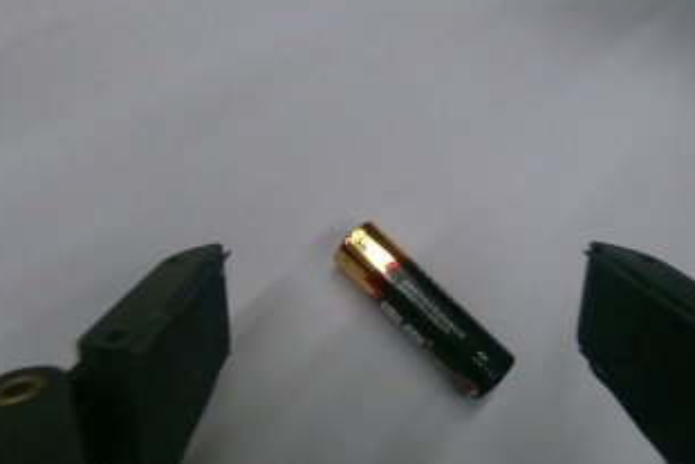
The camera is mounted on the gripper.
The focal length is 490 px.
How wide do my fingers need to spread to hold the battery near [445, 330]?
1.3 centimetres.
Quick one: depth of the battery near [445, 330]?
11.7 centimetres.
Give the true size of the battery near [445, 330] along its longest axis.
5.1 centimetres.
